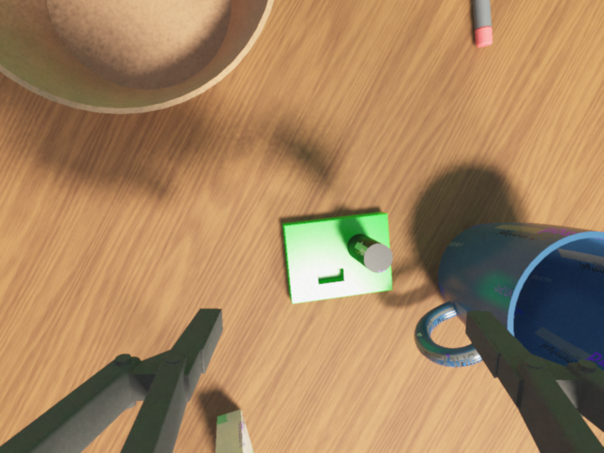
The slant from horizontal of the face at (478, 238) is 84°.
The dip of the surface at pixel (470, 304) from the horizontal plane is 87°.
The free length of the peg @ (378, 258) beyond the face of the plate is 3.7 cm.
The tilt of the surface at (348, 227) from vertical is 90°.
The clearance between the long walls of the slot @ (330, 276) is 0.9 cm.
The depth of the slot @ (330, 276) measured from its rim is 0.9 cm.
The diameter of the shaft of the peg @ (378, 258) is 1.6 cm.
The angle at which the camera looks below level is 78°.
